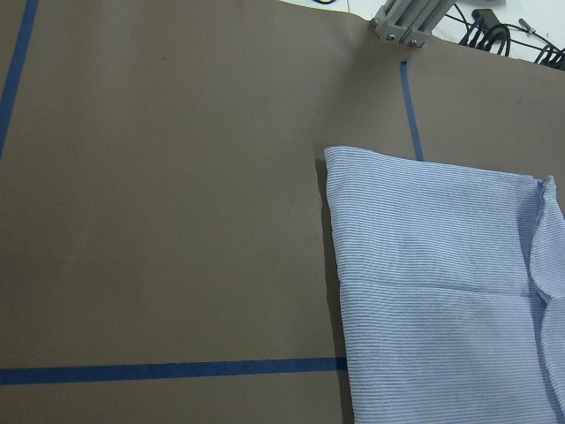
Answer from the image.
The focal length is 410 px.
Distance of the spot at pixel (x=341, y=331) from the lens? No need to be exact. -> about 345 millimeters
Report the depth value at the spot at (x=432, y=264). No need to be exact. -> about 396 millimeters
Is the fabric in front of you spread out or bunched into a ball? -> It is mostly spread out flat, with a fold along its right side.
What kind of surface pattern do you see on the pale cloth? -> It has fine, narrow ribbed lines across it.
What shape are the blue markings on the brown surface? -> They are long, narrow, straight strips.
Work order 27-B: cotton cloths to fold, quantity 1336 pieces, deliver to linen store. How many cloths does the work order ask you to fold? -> 1336 pieces
